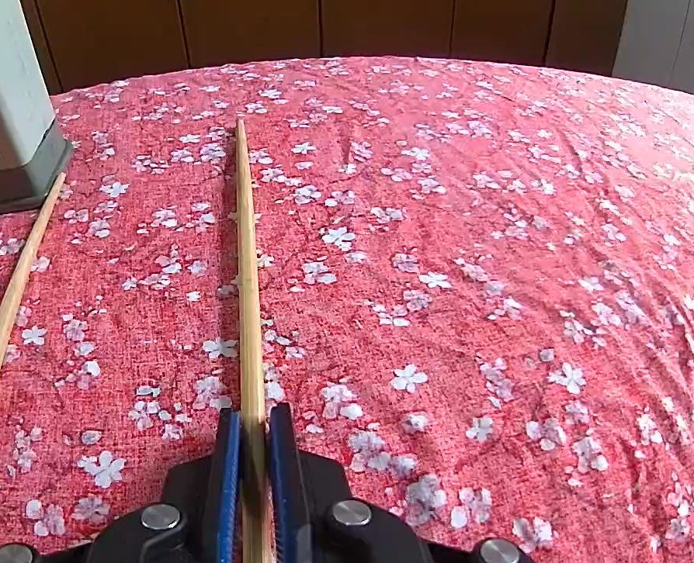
What's the distance from my viewpoint to the spot at <528, 533>, in centimetres? 10.9
How far from the camera would you say the spot at <563, 3> is, in centimetres? 127.0
How far is the spot at <452, 551> from where the picture was taken, in centimetres? 7.3
Report the depth value at the spot at <525, 493>. Answer in centimetres. 11.7
The spot at <480, 54> or the spot at <120, 41>, which one's closer? spot at <120, 41>
Is the spot at <543, 56> more than 60 cm from where the picture was taken? Return a boolean. true
How far is the spot at <480, 54> to the spot at <563, 3>, in centimetres? 36.9
